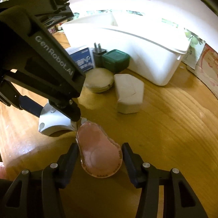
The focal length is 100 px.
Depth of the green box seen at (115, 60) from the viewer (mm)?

Approx. 153 millimetres

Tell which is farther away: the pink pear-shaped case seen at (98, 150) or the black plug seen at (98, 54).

The black plug

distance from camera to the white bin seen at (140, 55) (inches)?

Approx. 5.8 inches

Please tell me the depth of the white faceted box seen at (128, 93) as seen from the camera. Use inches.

Approx. 5.5 inches

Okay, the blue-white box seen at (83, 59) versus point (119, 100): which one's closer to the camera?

Point (119, 100)

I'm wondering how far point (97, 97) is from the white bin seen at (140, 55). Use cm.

Approx. 10.1 centimetres

